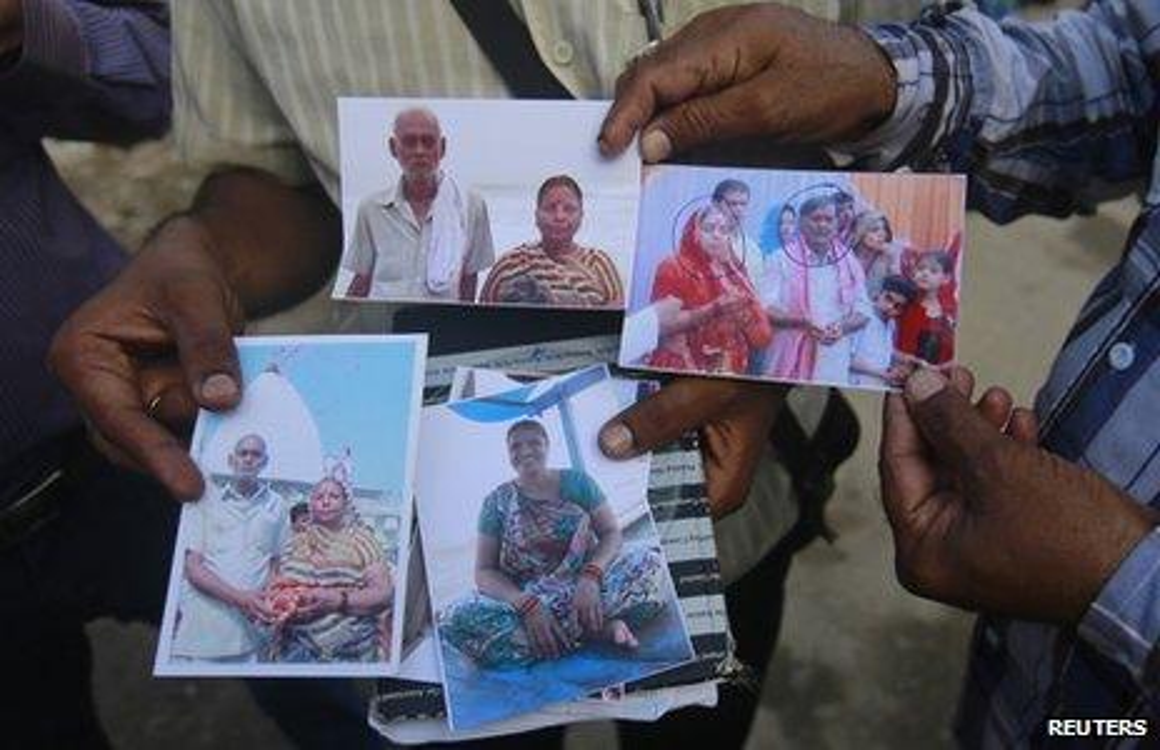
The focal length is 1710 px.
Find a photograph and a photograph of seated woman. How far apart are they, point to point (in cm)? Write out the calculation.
Photograph: pixel (541, 551), depth ~ 77.2 cm
Photograph of seated woman: pixel (551, 568), depth ~ 77.0 cm
Gap across the image ~ 0.9 cm
Depth gap = 77.2 - 77.0 = 0.2 cm
Distance = sqrt(gap across the image**2 + depth gap**2) = sqrt(0.9**2 + 0.2**2) = 0.9 cm
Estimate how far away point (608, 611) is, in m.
0.76
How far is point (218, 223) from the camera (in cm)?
90.9
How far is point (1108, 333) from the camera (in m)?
0.80
